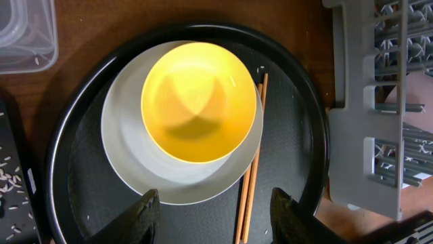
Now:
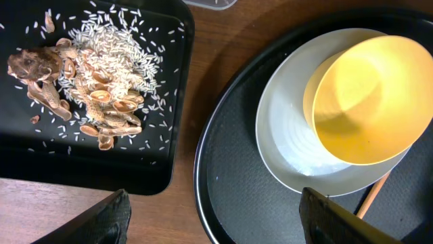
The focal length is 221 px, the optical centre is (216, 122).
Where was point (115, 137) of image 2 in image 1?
out of view
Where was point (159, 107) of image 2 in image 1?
[13, 185]
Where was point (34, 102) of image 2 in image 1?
out of view
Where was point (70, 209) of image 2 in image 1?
out of view
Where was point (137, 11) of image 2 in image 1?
out of view
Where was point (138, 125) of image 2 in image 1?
out of view
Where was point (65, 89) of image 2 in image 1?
out of view
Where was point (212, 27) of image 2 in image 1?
[45, 88]
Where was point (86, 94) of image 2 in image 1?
out of view
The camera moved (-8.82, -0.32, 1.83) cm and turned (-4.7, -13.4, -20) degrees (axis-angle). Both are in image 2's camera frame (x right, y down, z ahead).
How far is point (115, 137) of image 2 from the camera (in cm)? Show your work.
Match in image 1: out of view, so can't triangulate
Estimated depth ≈ 24.5 cm
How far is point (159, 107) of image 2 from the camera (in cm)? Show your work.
Match in image 1: (13, 185)
Lens distortion: small
Corrected for the turn = (13, 185) rotated by (4.7, 13.4, 20) degrees = (89, 105)
Shift in x = 89 − 159 = -70 px
Pixels from centre = 89 − 216 = -127 px
Depth = (focal length × move right − pixels from centre × move ahead) / shift = (221 × (-8.82) − (-127) × 1.83) / (-70) = (-1949.22 − (-232.41)) / (-70) = -1716.81 / (-70) = 24.5 cm
